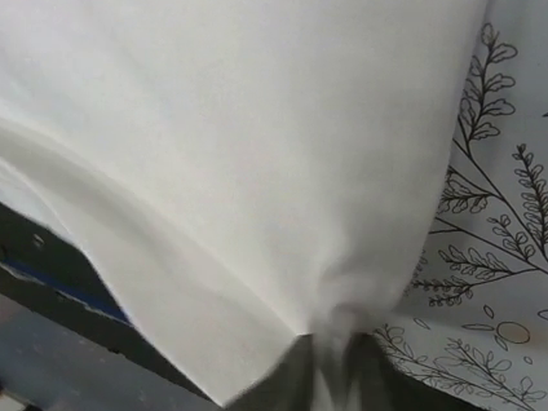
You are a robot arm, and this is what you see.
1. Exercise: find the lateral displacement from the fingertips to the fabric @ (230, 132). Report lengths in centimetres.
Left by 2.7 cm.
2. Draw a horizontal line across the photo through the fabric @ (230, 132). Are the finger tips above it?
No.
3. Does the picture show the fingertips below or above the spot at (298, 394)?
Above.
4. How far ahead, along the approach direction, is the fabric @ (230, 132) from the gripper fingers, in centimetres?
3.1 cm.
